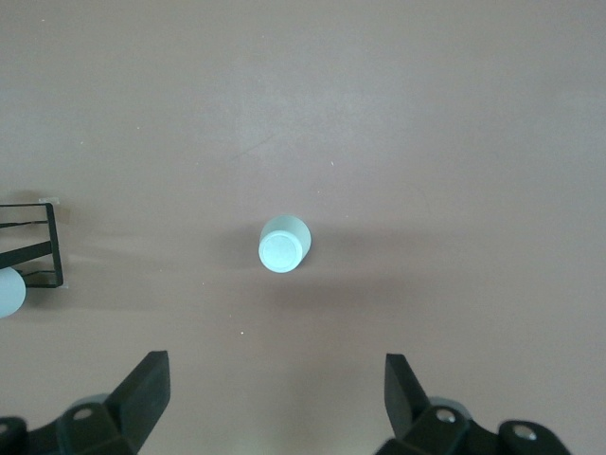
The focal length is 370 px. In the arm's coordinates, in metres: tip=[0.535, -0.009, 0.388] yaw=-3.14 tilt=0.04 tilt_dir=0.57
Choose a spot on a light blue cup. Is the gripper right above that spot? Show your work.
Light blue cup: pixel (285, 245)
Where the gripper would land: (304, 237)
Offset right in the picture ≈ -0.023 m
Offset up in the picture ≈ -0.004 m
Picture right, in the arm's axes = (cos(yaw), sin(yaw)) = (cos(-3.14), sin(-3.14)) = (-1.000, -0.002)
Picture up, in the arm's axes = (-sin(yaw), cos(yaw)) = (0.002, -1.000)
Move = offset right × picture right + offset up × picture up = -0.023 × (-1.000, -0.002) + (-0.004) × (0.002, -1.000) = (0.023, 0.004) m
New position = tip + move = (0.535, -0.009) + (0.023, 0.004) = (0.558, -0.005) m
Distance to move = √(0.023² + 0.004²) = 0.023 m
Lined up (within 0.02 m)? 0.023 ≥ 0.02, so no
